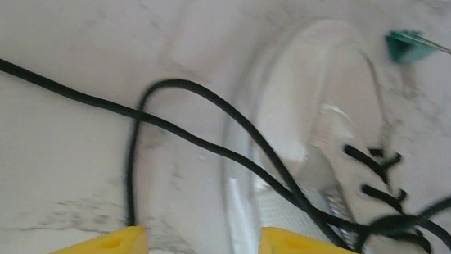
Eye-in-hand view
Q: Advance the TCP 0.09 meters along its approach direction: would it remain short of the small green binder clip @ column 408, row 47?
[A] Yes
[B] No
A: A
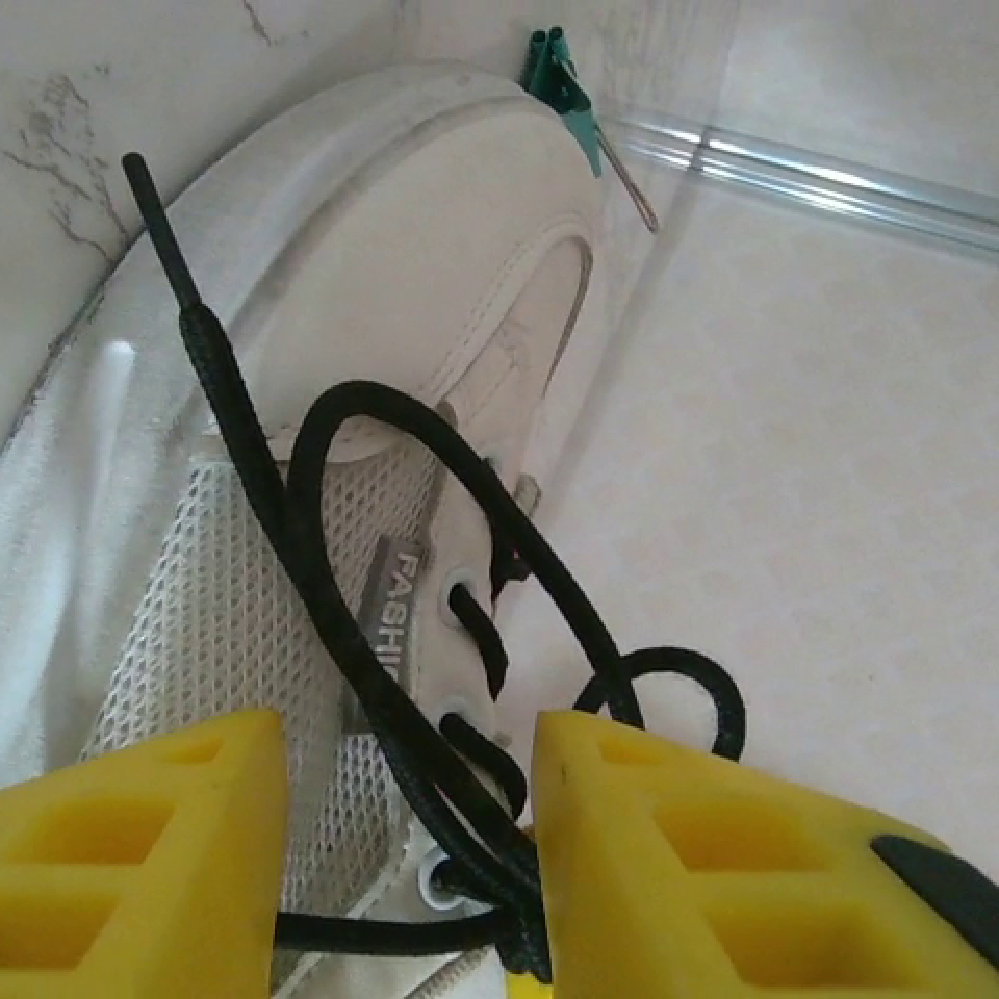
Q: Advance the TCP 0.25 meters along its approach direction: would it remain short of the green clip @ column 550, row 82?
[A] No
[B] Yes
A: A
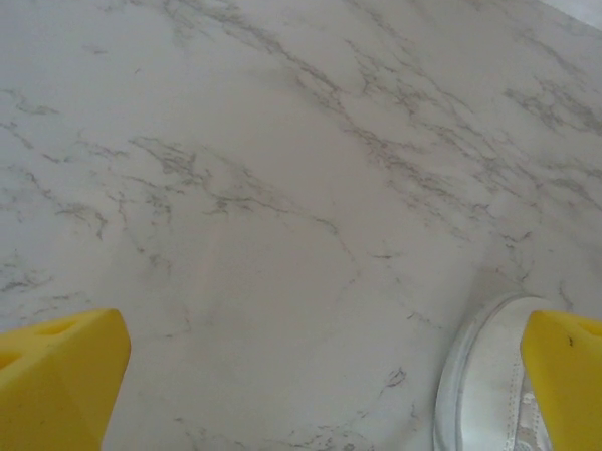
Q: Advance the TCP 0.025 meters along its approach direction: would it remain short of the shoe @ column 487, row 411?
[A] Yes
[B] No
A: A
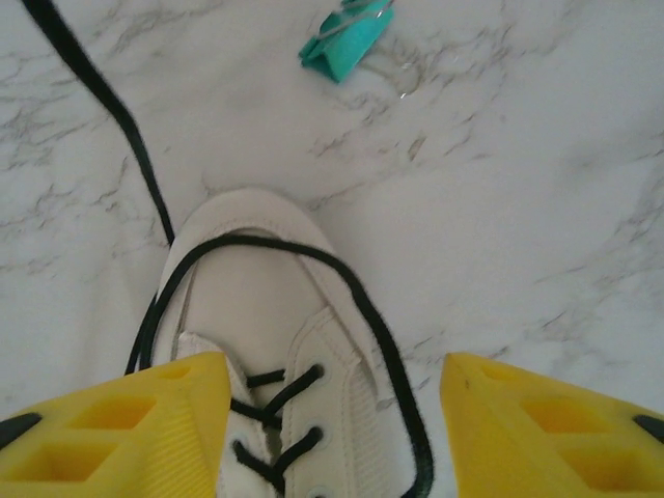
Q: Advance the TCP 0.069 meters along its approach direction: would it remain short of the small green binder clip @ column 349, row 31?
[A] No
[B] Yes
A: B
